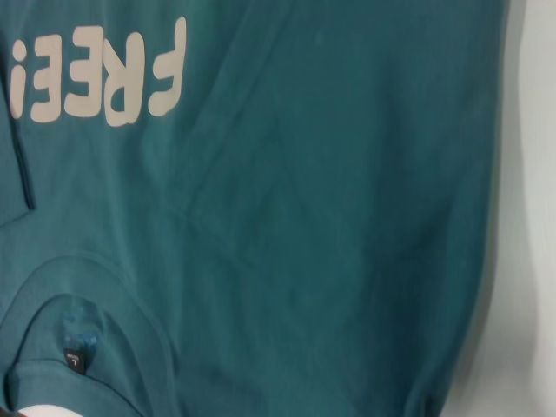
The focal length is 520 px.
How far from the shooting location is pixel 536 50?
210mm

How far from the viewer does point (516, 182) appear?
0.218 meters

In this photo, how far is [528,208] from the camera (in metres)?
0.216
